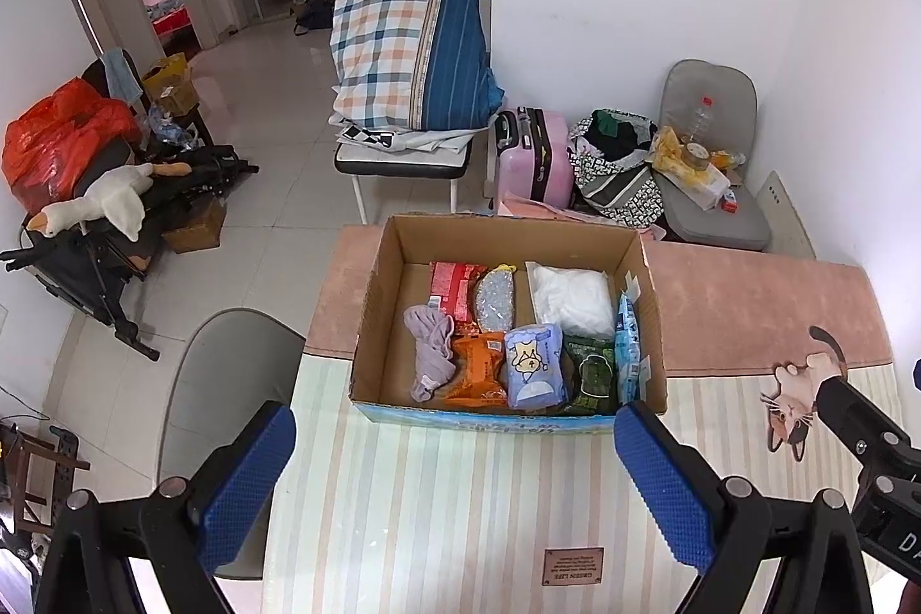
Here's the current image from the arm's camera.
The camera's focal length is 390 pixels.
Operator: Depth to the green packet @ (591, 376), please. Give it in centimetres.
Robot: The depth is 43.6 centimetres.
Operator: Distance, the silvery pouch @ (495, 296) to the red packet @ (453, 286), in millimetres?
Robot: roughly 58 millimetres
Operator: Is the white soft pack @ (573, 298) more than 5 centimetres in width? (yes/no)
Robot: yes
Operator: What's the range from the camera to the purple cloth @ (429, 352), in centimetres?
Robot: About 46.9 centimetres.
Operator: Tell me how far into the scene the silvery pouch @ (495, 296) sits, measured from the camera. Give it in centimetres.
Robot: It's about 52.4 centimetres away.
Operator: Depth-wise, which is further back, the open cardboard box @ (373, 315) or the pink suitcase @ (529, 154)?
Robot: Farther: the pink suitcase
